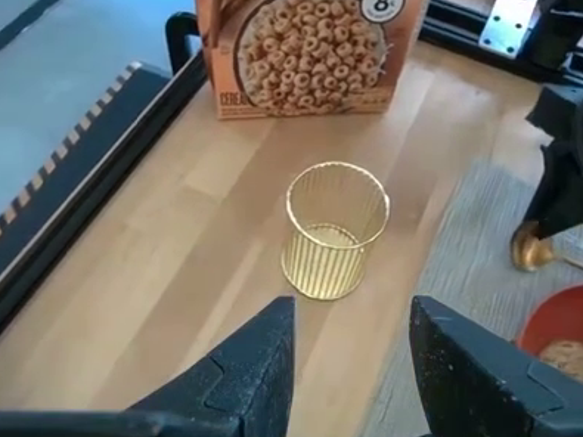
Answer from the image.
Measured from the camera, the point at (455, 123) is 568 millimeters away.
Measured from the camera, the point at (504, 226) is 491 millimeters away.
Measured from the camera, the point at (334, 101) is 543 millimeters away.
